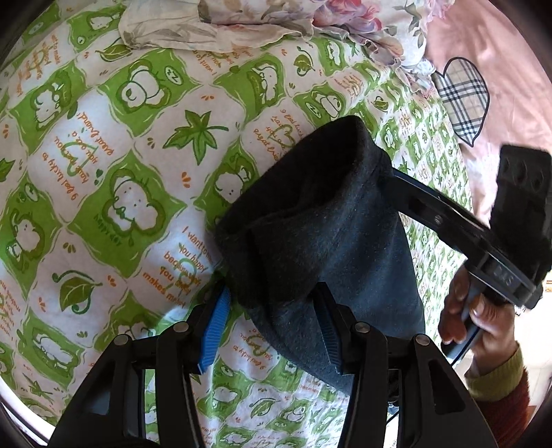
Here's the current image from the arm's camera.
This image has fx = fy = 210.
Operator: The green-and-white patterned bed at (114, 165) is how far from point (401, 155)?
Robot: roughly 26.8 centimeters
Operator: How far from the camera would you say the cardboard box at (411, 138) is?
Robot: No cardboard box in view, so I can't say.
